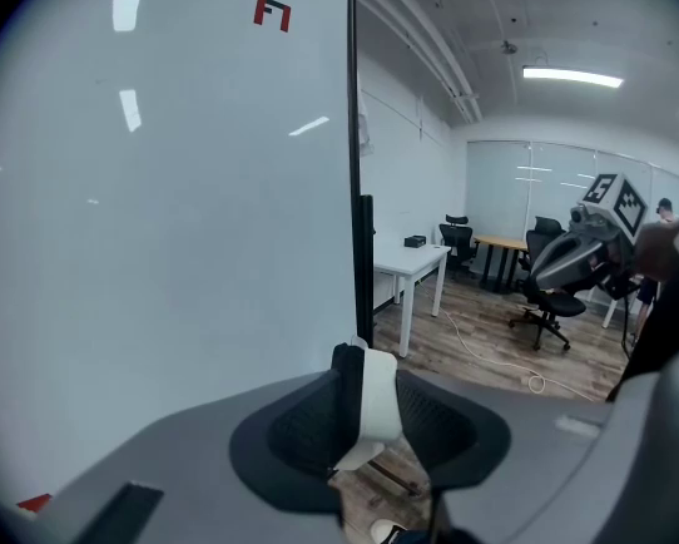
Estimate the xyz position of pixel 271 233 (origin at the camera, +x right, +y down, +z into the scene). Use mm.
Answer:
(-77, -43, 208)

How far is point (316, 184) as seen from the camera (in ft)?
0.772

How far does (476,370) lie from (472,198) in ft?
10.178

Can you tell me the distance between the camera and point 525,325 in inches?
58.84

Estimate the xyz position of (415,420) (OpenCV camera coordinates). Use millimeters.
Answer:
(36, 74, 74)

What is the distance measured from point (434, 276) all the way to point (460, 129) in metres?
2.856

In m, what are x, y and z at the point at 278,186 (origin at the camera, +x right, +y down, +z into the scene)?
(-0.070, -0.097, 0.202)

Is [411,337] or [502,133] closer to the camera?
[411,337]

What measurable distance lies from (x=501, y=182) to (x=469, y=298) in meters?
2.242

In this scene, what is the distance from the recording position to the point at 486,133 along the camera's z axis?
2343 mm

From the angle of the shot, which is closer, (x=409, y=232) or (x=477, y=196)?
(x=409, y=232)

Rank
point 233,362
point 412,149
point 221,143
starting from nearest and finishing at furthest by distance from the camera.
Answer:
1. point 221,143
2. point 233,362
3. point 412,149

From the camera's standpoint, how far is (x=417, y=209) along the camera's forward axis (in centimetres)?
228.1

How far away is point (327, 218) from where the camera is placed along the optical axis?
26.0cm

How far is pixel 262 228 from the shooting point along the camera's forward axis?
0.200 m

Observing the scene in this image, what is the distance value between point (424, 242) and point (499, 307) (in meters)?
1.389

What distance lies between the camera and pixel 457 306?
2.070 metres

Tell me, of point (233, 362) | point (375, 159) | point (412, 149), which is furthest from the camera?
point (412, 149)

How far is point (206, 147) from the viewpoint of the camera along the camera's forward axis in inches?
5.57

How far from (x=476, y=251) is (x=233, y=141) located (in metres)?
3.671

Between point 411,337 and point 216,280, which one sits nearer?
point 216,280

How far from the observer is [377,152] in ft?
5.242

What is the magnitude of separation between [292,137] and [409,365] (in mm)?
1599
